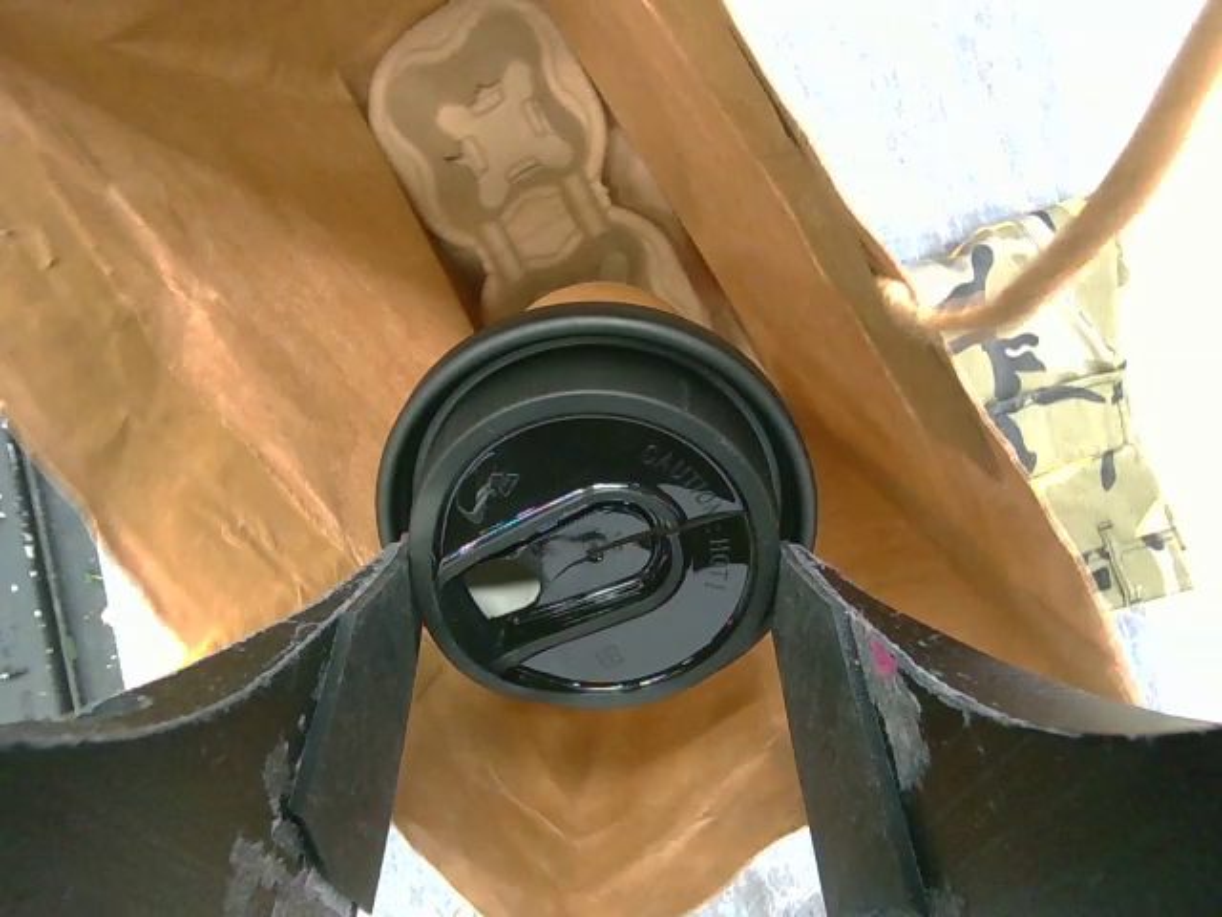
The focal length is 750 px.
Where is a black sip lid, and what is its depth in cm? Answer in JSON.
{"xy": [596, 482], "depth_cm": 13.2}
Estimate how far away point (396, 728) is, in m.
0.13
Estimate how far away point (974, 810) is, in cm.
6.8
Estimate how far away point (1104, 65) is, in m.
0.57
